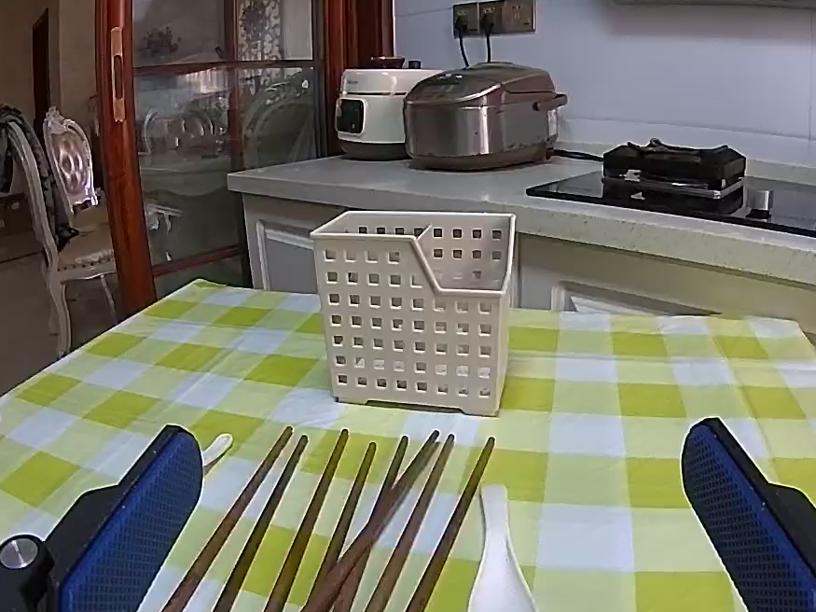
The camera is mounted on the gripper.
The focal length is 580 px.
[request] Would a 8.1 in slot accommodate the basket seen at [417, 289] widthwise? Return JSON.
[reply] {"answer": true}
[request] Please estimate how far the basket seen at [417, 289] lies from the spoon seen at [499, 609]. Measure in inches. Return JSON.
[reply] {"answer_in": 9.3}
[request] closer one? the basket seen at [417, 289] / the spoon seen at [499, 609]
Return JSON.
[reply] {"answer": "spoon"}
